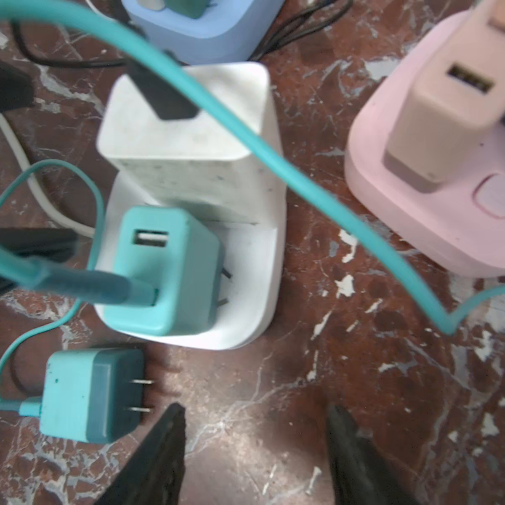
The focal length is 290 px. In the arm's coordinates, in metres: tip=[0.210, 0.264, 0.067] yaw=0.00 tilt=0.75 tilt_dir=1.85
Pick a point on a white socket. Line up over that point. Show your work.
White socket: at (252, 284)
Where the gripper would land: (277, 384)
Error right in the image: about -0.006 m
Error up in the image: about 0.045 m
Image right, in the arm's axes = (cos(yaw), sin(yaw)) = (cos(0.00), sin(0.00)) = (1.000, 0.000)
Image up, in the arm's axes = (-sin(yaw), cos(yaw)) = (0.000, 1.000)
Move = error right * image right + error up * image up = -0.006 * (1.000, 0.000) + 0.045 * (0.000, 1.000) = (-0.006, 0.045) m
Goal = tip + move = (0.210, 0.264) + (-0.006, 0.045) = (0.204, 0.309) m
Distance to move = sqrt((-0.006)^2 + 0.045^2) = 0.045 m
Already lined up (within 0.02 m)? 0.045 >= 0.02, so no
